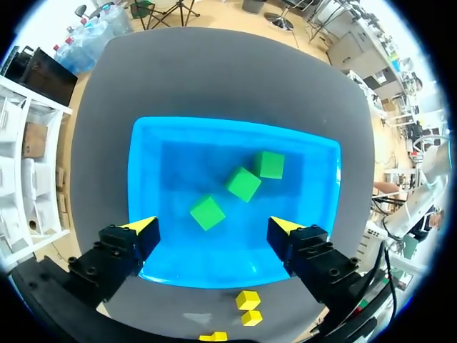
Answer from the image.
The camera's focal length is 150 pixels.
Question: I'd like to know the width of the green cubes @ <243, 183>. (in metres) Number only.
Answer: 0.030

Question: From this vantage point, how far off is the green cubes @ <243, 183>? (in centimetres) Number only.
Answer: 16.4

